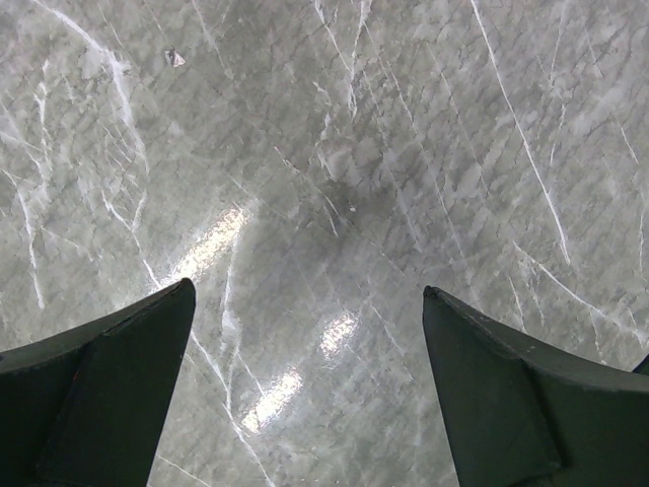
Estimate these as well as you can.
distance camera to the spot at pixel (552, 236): 30.3 cm
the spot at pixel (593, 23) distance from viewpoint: 29.4 cm
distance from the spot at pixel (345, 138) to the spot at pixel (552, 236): 17.6 cm
